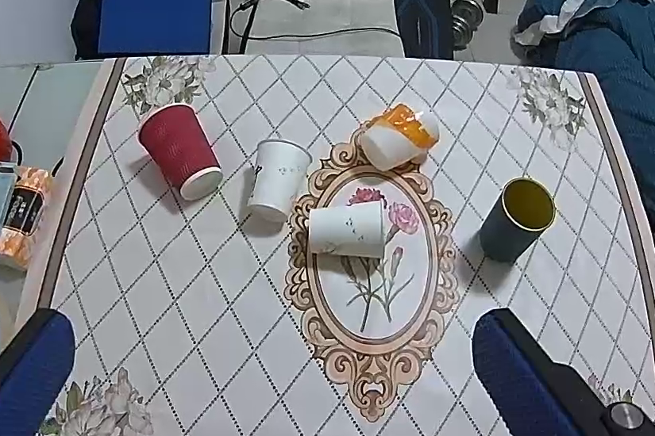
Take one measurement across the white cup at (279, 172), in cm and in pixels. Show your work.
True span ≈ 10.1 cm
Edge pixels: (270, 220), (286, 141)
Span in pixels = √((286 − 270)² + (220 − 141)²) = 81 px
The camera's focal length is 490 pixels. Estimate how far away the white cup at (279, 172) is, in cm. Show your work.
Distance = focal length × true span ÷ span in pixels = 490 × 10.1 ÷ 81 = 61.1 cm
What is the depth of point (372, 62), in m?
0.784
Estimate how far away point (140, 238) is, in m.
0.621
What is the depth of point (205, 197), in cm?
65.3
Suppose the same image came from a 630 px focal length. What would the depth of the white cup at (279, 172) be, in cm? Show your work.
Distance = focal length × true span ÷ span in pixels = 630 × 10.1 ÷ 81 = 78.6 cm
